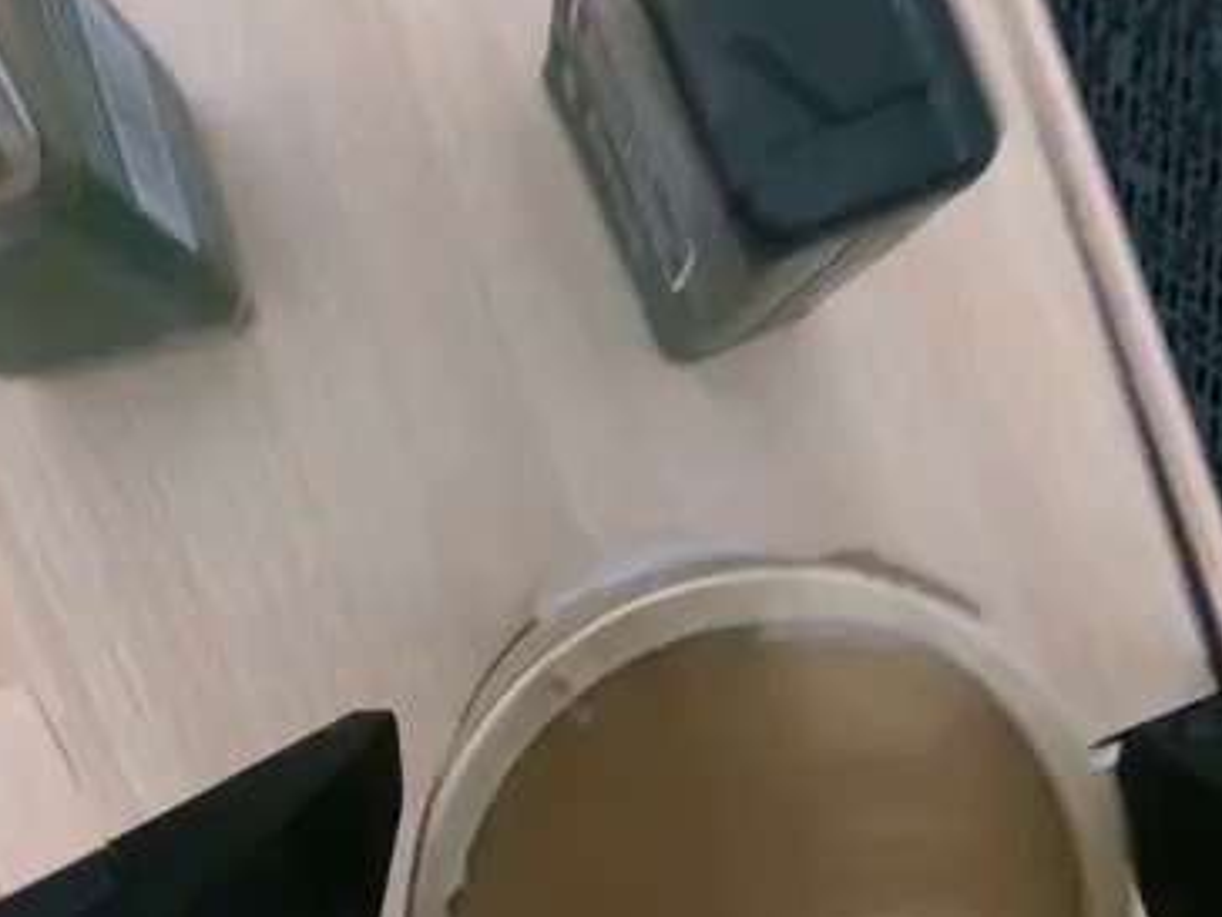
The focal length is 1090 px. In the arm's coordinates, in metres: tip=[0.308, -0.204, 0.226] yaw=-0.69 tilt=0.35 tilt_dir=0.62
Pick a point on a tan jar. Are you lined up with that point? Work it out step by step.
Tan jar: at (767, 875)
Where the gripper would land: (769, 769)
Offset right in the image ≈ -0.004 m
Offset up in the image ≈ -0.005 m
Image right, in the arm's axes = (cos(yaw), sin(yaw)) = (cos(-0.69), sin(-0.69)) = (0.771, -0.637)
Image up, in the arm's axes = (-sin(yaw), cos(yaw)) = (0.637, 0.771)
Move = offset right * image right + offset up * image up = -0.004 * (0.771, -0.637) + (-0.005) * (0.637, 0.771) = (-0.006, -0.001) m
New position = tip + move = (0.308, -0.204) + (-0.006, -0.001) = (0.302, -0.205) m
Distance to move = sqrt((-0.006)^2 + (-0.001)^2) = 0.006 m
Lined up (within 0.02 m)? 0.006 < 0.02, so yes
